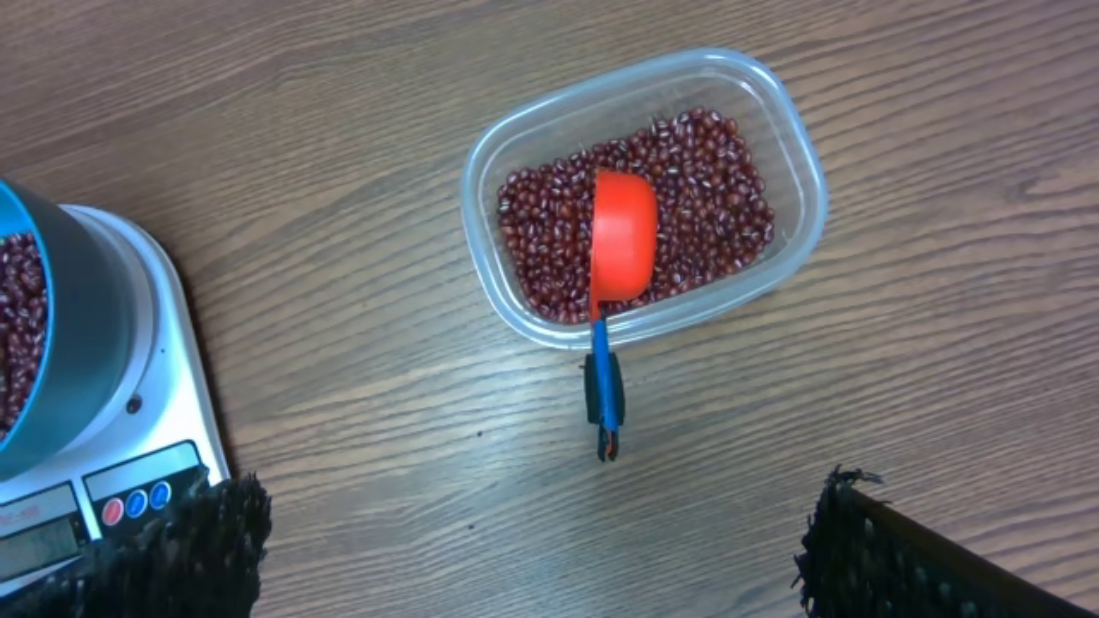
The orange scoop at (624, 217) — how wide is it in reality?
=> Approx. 29 mm.
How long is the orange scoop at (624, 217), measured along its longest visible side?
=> Approx. 58 mm.
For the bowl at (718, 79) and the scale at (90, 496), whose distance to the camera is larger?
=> The scale.
